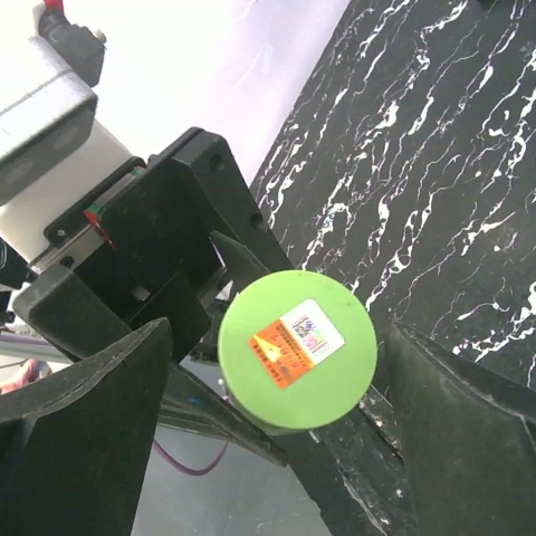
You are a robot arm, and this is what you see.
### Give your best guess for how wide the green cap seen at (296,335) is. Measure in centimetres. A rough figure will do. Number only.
5

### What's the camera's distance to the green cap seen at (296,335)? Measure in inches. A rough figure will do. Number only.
5

